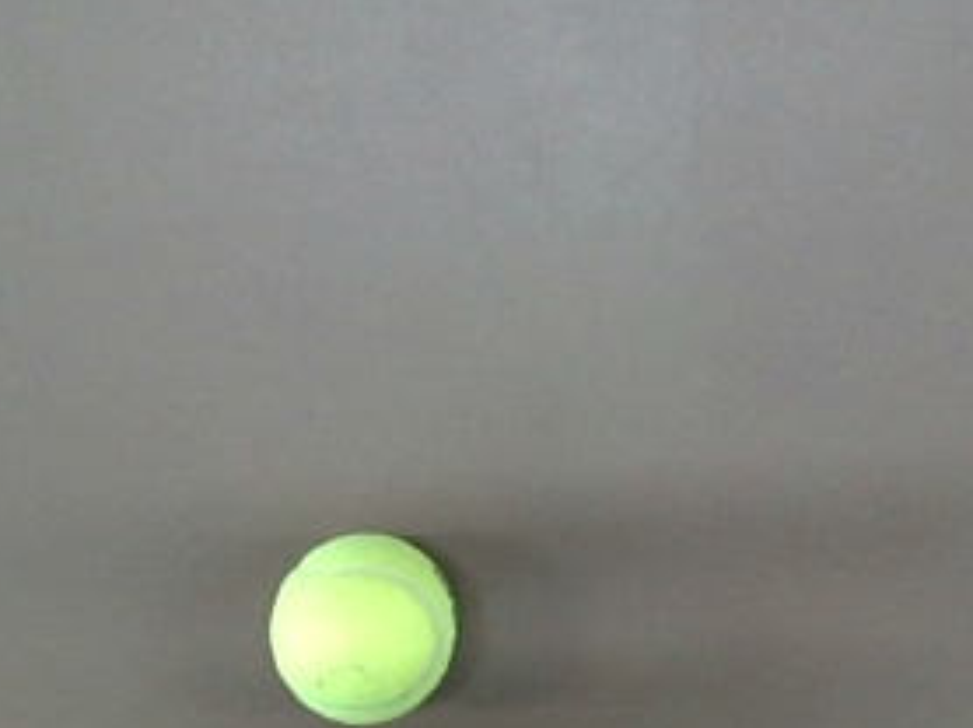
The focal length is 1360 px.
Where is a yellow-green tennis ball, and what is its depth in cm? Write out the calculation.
Pixel: (365, 610)
Endpoints: (362, 537), (362, 722)
Apparent size = 722 - 537 = 185 px
True size ~ 6.3 cm
Distance = focal length * true size / apparent size = 1360 * 6.3 / 185 = 46.3 cm
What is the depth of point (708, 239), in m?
0.477
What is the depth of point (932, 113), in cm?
47.0
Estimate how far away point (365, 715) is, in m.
0.470
